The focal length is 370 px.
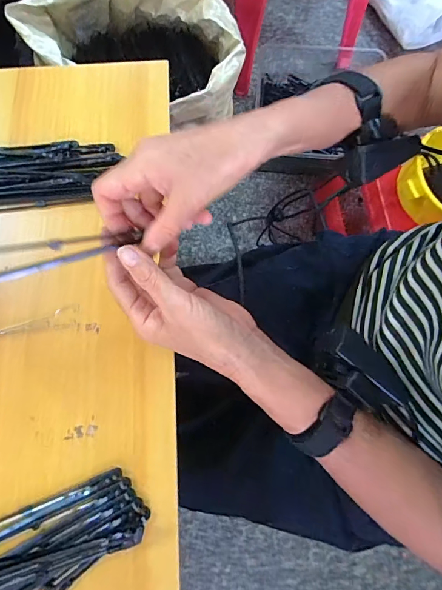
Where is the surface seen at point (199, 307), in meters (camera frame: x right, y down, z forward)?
(-0.018, 0.005, 0.275)

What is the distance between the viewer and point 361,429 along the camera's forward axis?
31.2 cm

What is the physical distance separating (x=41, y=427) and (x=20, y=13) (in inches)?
24.47

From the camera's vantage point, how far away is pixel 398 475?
0.313 m

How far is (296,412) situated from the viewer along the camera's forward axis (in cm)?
29.9

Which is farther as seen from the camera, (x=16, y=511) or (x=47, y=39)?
(x=47, y=39)

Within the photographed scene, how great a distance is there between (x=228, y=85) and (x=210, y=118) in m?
0.059

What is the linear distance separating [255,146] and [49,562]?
366 millimetres

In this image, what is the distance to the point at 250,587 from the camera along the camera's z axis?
838 mm

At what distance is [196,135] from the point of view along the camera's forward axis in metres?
0.240

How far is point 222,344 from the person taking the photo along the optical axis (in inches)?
10.88

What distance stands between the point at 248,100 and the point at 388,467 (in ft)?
3.032

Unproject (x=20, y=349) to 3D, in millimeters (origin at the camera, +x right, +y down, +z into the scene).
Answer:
(-193, 48, 346)

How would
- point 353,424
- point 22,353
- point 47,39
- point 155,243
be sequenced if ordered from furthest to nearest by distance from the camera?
point 47,39 → point 22,353 → point 353,424 → point 155,243

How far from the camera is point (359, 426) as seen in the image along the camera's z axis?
1.023 feet

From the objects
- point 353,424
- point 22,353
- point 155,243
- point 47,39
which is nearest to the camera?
point 155,243

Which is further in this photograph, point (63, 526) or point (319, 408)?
point (63, 526)

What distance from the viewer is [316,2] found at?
0.976 m

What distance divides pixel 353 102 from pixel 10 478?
43.3 centimetres

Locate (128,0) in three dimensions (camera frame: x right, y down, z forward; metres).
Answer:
(-0.170, -0.541, 0.578)

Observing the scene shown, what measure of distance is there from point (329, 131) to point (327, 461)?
25.7 centimetres

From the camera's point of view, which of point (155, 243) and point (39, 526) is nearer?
point (155, 243)

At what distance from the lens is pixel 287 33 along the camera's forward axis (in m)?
0.977
